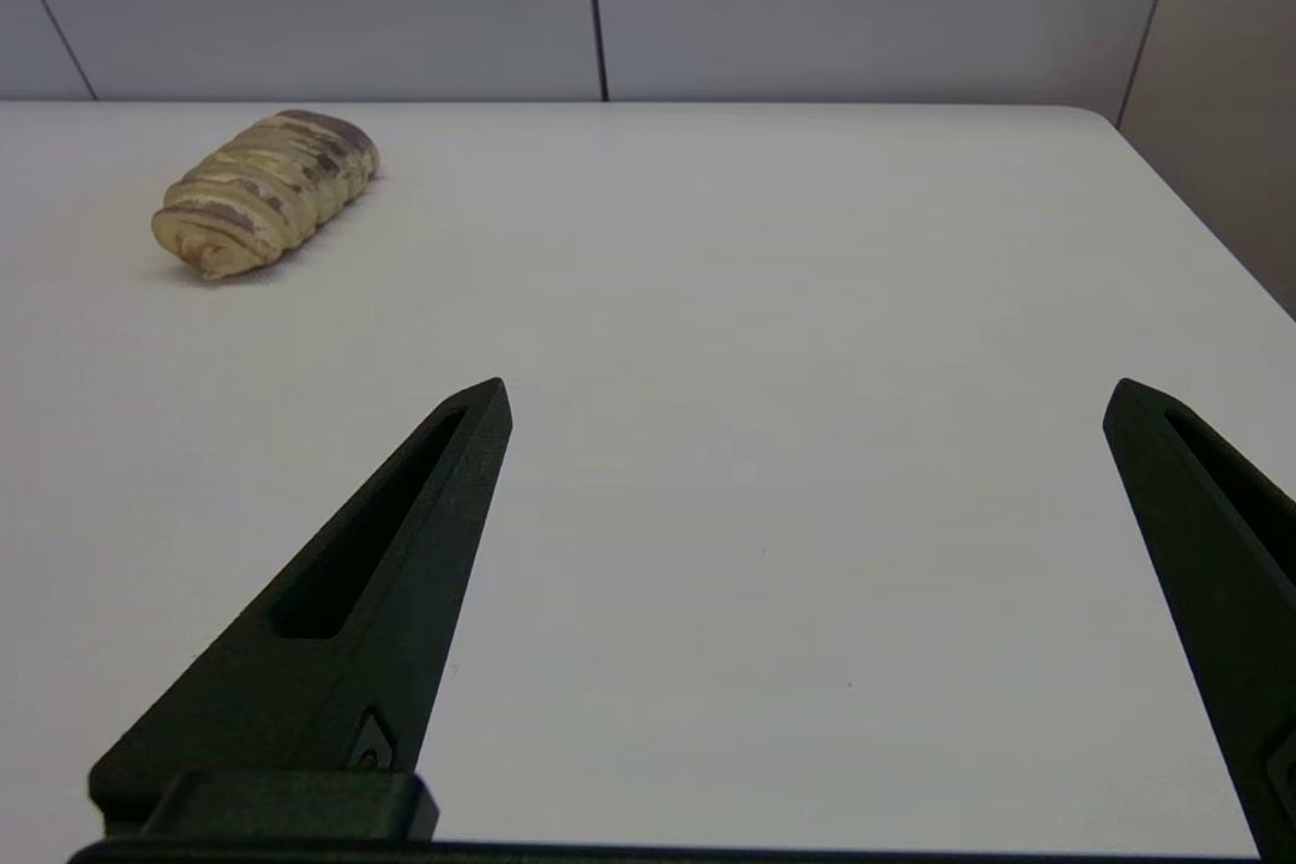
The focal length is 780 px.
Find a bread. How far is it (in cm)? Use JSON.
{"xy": [249, 205], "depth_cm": 40.4}
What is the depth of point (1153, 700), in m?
0.249
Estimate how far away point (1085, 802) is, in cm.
22.9
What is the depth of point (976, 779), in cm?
23.4
